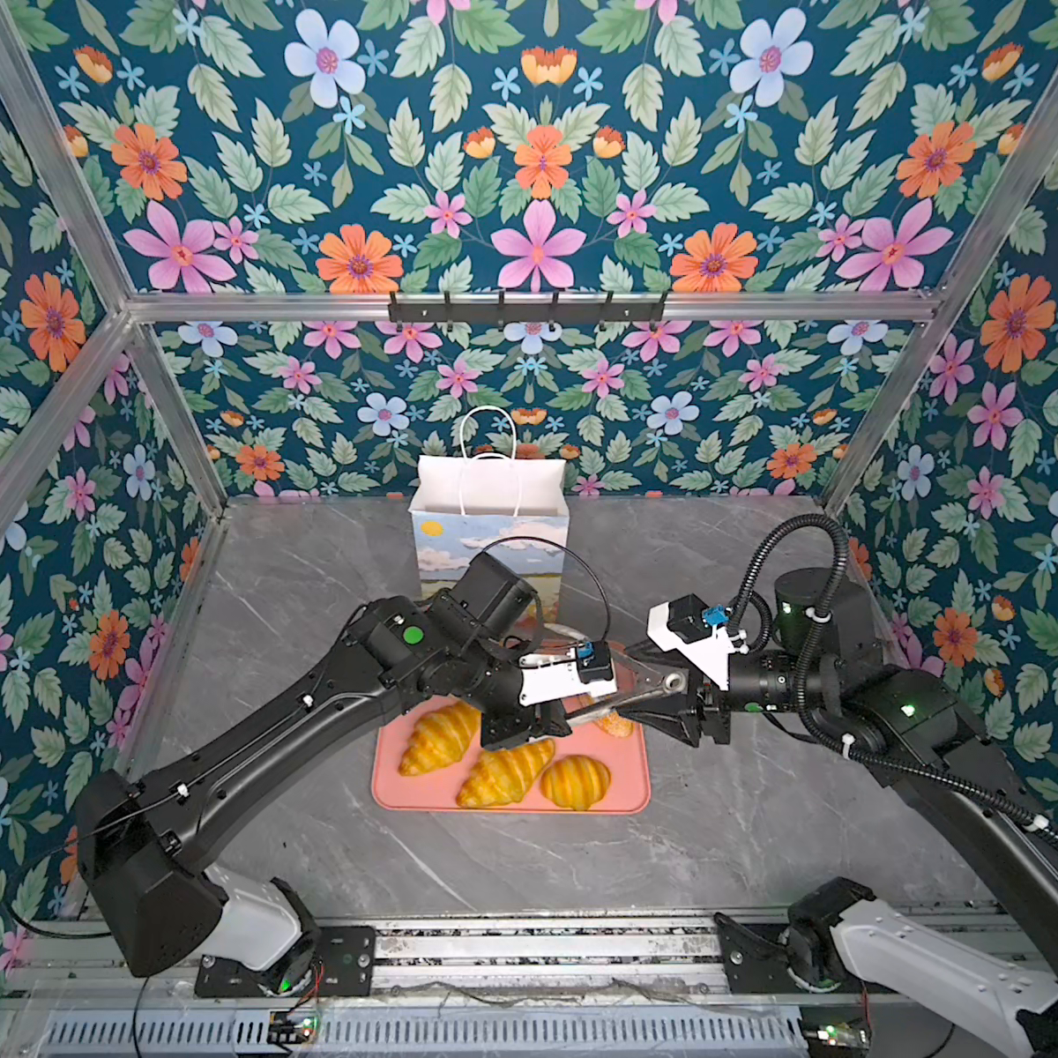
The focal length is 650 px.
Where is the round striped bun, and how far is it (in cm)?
(577, 781), 84.5 cm
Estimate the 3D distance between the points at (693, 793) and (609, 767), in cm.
11.9
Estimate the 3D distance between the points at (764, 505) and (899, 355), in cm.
32.6
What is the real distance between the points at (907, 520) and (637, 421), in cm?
47.0
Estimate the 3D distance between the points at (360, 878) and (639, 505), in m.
0.797
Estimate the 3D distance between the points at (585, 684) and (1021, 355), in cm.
73.9
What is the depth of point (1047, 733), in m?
0.806
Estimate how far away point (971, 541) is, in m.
0.922
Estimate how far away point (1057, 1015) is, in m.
0.466
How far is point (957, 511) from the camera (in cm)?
94.8
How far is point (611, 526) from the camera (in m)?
1.202
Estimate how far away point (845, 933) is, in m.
0.625
